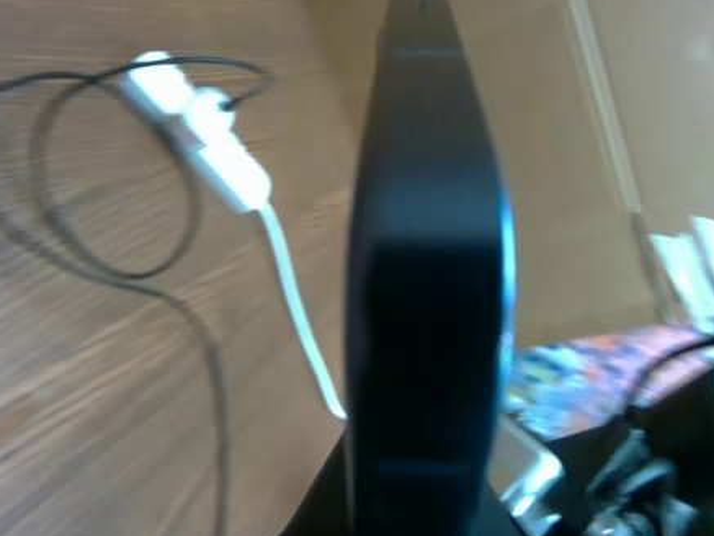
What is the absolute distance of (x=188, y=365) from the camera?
0.539 meters

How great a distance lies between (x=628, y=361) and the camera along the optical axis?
1.028 m

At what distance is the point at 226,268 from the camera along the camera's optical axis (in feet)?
2.038

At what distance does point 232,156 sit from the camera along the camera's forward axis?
64.3 centimetres

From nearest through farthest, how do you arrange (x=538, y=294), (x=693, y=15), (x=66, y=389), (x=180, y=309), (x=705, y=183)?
(x=66, y=389) < (x=180, y=309) < (x=693, y=15) < (x=705, y=183) < (x=538, y=294)

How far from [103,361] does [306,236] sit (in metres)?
0.379

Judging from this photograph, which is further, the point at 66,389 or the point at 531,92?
the point at 531,92

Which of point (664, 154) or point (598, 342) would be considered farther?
point (598, 342)

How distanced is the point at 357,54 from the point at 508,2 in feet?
0.923

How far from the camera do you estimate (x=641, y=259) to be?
0.908m

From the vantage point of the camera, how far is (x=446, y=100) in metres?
0.060

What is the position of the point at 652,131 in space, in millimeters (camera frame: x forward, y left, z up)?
(834, -480, 221)

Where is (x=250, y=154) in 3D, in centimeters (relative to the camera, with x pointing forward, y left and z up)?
(71.8, 14.2, 15.2)

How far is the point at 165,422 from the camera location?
1.639ft

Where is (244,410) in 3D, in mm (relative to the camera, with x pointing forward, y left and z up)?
(591, 123, -157)

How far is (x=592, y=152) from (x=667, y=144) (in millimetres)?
114

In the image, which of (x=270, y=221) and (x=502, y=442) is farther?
(x=270, y=221)

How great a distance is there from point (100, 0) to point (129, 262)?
28.1 cm

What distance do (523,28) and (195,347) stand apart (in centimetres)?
71.4

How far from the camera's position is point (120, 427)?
1.503 feet

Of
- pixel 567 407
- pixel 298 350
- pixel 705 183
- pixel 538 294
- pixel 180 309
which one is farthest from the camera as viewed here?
pixel 567 407

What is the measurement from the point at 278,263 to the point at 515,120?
0.493 meters

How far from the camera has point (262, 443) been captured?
1.972 feet
